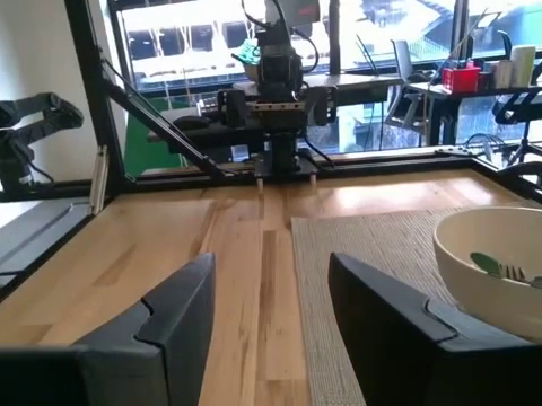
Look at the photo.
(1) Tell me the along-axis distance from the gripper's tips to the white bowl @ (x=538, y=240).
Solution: The axial distance from the jaws to the white bowl is 22.7 cm.
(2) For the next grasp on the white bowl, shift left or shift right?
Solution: To grasp the white bowl, the jaws have to slide right.
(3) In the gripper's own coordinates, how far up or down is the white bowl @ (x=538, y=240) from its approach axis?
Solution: The up/down offset of the white bowl @ (x=538, y=240) from the tool axis, in the gripper's own frame, is 10.3 cm down.
